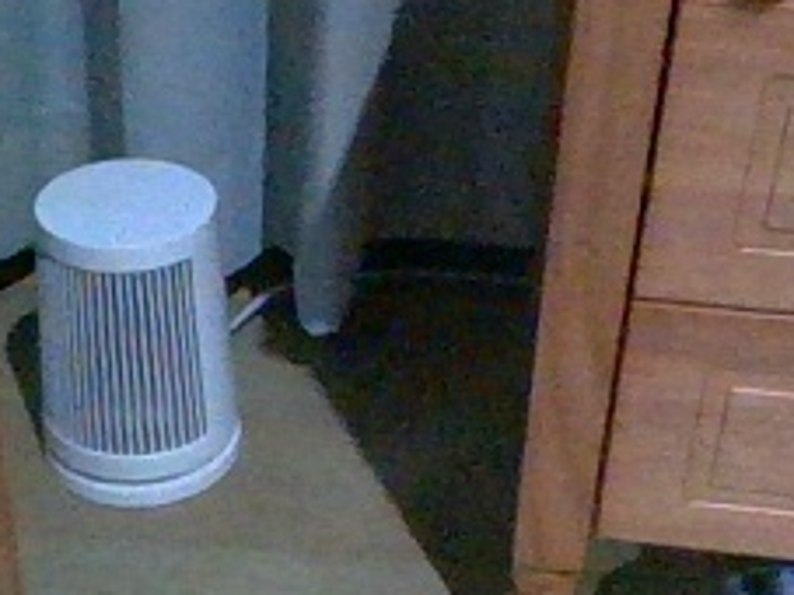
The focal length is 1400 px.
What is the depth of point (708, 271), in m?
0.602
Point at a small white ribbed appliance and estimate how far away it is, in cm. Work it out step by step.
Location: (138, 383)
Edges: (113, 163), (150, 504)
Apparent size = √((150 - 113)² + (504 - 163)²) = 343 px
True size ≈ 21.2 cm
Depth = focal length × true size / apparent size = 1400 × 21.2 / 343 = 86.5 cm
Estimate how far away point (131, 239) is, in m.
0.810
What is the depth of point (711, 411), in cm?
64.6
